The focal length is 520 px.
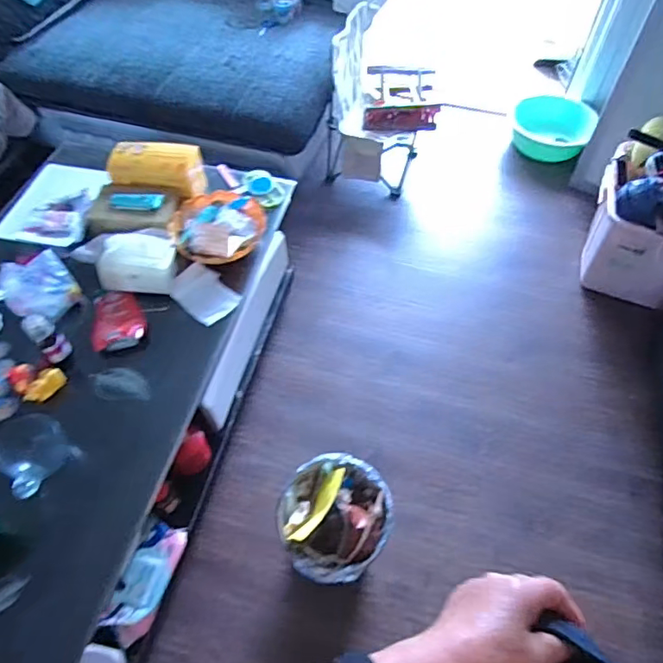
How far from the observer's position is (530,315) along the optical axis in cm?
163.7

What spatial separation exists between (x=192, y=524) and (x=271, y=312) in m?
0.633

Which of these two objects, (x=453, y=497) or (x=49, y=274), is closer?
(x=49, y=274)

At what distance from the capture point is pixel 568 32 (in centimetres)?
226.2

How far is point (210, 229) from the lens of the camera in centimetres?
118.9

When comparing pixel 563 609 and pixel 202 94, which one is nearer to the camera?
pixel 563 609

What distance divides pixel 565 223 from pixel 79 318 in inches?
70.77

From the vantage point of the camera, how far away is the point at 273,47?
180.3 centimetres

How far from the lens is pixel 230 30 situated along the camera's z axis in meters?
1.832

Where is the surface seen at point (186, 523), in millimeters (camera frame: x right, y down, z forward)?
(-345, 459, 1232)

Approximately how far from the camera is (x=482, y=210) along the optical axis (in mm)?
2264

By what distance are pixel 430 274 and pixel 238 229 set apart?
82.8cm

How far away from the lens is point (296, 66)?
1756mm

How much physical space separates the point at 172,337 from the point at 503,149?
5.390 feet

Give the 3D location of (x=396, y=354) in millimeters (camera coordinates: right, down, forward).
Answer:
(200, 70, 1580)

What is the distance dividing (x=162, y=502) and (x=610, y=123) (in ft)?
5.938

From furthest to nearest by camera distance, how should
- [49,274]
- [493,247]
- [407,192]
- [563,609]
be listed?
[407,192] > [493,247] > [49,274] > [563,609]

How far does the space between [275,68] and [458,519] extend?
1514mm

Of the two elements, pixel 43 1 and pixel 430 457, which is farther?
pixel 43 1

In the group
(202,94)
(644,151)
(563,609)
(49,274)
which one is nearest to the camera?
(563,609)

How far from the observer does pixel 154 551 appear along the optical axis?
116.4cm

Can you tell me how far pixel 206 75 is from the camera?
169.3 centimetres

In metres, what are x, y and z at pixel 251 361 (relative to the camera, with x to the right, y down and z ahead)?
(-0.227, 0.085, 1.466)
